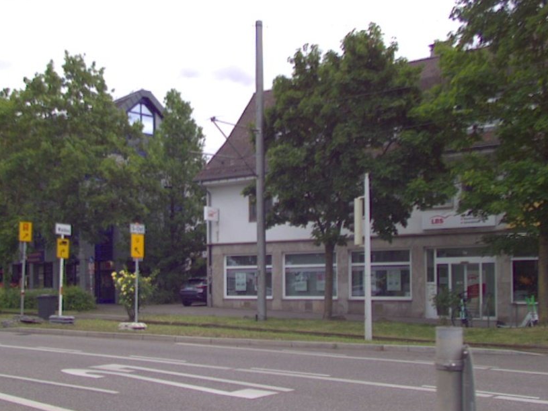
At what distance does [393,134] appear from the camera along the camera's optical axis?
71.3 feet

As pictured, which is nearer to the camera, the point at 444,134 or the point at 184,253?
the point at 444,134

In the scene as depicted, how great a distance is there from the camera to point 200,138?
143 ft

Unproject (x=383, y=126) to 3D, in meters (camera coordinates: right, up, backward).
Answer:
(3.31, 2.35, -21.79)

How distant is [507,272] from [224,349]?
612 inches

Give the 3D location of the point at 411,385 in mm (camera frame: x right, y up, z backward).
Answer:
(1947, -2532, -9838)

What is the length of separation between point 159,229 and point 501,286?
776 inches

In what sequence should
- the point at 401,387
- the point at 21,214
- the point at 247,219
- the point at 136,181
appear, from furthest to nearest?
the point at 21,214 > the point at 136,181 > the point at 247,219 > the point at 401,387

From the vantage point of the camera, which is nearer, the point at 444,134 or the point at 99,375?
the point at 99,375

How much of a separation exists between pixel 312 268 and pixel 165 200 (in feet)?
46.7

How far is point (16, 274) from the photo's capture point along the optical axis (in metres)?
50.2

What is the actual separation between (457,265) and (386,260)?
7.54 metres

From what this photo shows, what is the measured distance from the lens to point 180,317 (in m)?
29.5

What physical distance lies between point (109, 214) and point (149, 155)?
399cm

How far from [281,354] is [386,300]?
21809 millimetres

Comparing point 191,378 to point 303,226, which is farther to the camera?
point 303,226

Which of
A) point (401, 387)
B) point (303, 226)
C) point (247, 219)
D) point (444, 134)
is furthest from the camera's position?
point (247, 219)

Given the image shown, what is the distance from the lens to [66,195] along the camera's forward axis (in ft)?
111

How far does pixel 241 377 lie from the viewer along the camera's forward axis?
1044 centimetres

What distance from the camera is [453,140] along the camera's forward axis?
2354 cm

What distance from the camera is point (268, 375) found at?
10.8 meters

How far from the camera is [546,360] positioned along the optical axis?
13.7m

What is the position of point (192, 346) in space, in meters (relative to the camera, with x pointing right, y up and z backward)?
(-1.99, -3.32, -16.03)
